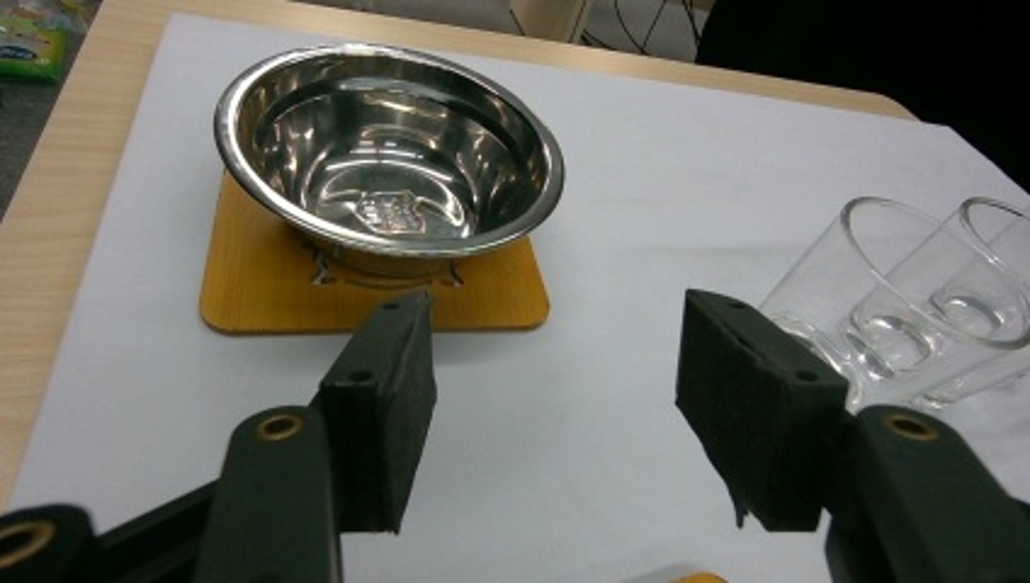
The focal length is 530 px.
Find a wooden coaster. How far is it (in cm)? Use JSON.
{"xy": [278, 290], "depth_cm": 20.7}
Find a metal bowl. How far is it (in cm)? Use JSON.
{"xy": [380, 144], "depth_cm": 26.0}
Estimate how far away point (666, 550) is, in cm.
18.5
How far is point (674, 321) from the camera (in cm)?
26.0
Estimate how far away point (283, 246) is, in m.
0.22
